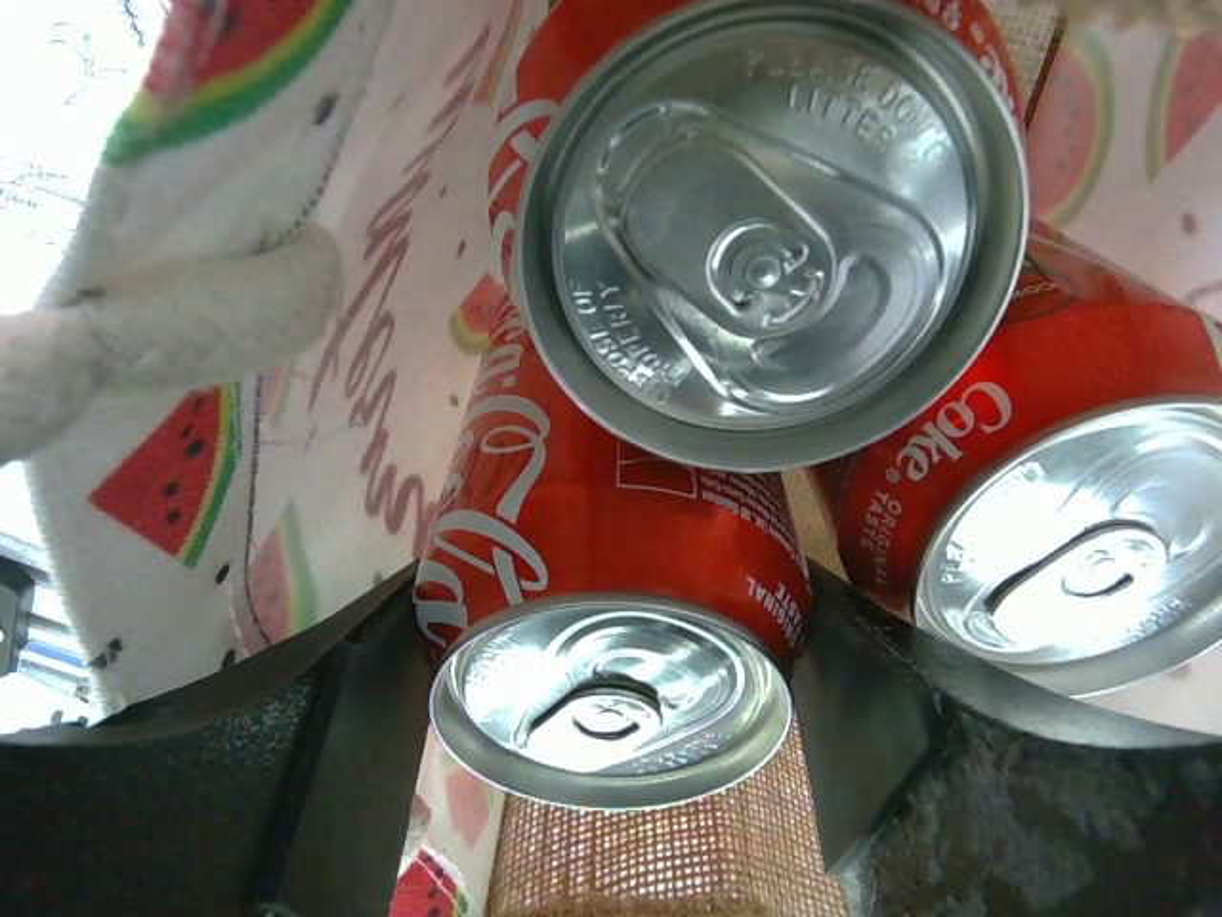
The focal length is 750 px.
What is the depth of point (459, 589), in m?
0.10
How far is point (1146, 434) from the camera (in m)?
0.09
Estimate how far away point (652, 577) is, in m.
0.09
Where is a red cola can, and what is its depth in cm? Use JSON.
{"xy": [613, 593], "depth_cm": 9.3}
